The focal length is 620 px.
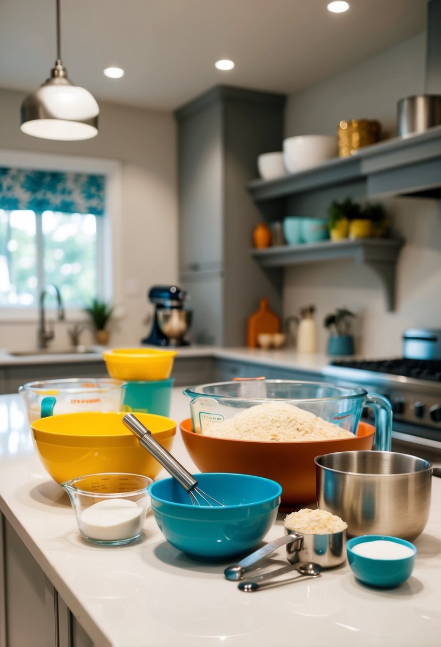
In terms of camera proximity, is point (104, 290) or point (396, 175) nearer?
point (396, 175)

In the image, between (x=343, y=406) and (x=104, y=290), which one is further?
(x=104, y=290)

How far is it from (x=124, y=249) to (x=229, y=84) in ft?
4.34

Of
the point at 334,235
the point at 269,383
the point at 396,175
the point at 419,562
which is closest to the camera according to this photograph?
the point at 419,562

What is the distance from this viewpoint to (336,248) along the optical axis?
336cm

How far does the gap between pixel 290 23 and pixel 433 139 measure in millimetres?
980

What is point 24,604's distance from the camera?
1.16 m

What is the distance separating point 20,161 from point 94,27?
1.32 m

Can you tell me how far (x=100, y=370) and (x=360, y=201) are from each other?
70.1 inches

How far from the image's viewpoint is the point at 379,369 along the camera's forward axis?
105 inches

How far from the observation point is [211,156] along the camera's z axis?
4.11m

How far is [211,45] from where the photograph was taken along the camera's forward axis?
10.7 ft

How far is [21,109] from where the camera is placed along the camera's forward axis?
194 centimetres

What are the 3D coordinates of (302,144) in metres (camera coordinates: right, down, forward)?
(0.46, -0.99, 3.47)

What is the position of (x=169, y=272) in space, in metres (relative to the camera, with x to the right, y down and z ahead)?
(-0.37, -0.37, 4.59)

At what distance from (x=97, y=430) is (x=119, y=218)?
3297 millimetres

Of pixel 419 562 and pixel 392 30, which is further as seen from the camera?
pixel 392 30

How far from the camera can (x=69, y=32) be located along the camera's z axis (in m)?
3.07

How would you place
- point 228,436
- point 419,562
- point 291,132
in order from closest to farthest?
point 419,562 → point 228,436 → point 291,132

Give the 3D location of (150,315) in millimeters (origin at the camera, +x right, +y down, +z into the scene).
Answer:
(-506, -56, 4539)

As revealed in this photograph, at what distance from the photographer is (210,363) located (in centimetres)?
391

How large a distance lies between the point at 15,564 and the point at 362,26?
9.29 feet

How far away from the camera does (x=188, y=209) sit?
4422mm
